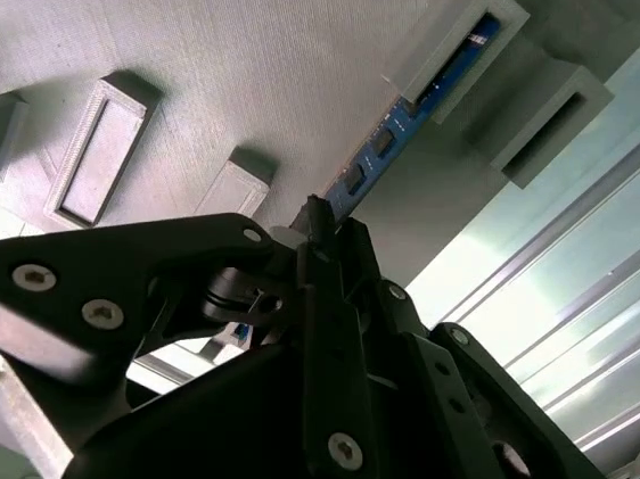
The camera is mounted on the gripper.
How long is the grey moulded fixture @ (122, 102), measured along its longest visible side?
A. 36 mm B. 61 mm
B. 61 mm
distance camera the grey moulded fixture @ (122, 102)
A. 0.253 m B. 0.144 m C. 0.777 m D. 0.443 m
B. 0.144 m
